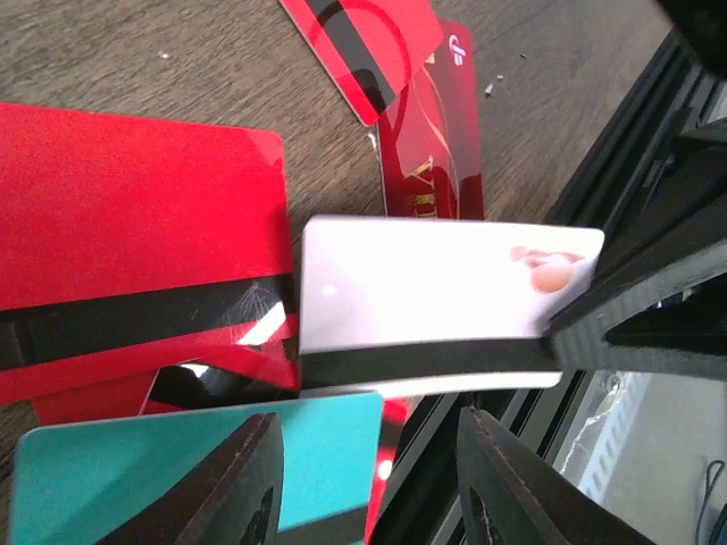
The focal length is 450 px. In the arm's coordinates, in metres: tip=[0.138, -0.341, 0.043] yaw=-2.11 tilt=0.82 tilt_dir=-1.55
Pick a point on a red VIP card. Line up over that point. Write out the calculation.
Red VIP card: at (372, 44)
Going straight down, the gripper lands at: (299, 408)
Gap right in the picture ≈ 0.031 m
Gap up in the picture ≈ 0.105 m
Picture right, in the arm's axes = (cos(yaw), sin(yaw)) = (cos(-2.11), sin(-2.11)) = (-0.513, -0.858)
Picture up, in the arm's axes = (-sin(yaw), cos(yaw)) = (0.858, -0.513)
Move = gap right · picture right + gap up · picture up = 0.031 · (-0.513, -0.858) + 0.105 · (0.858, -0.513) = (0.074, -0.080) m
Target = tip + move = (0.138, -0.341) + (0.074, -0.080) = (0.212, -0.421) m
Distance to move = √(0.074² + (-0.080)²) = 0.109 m
Lined up before the move (within 0.02 m)? 0.109 ≥ 0.02, so no
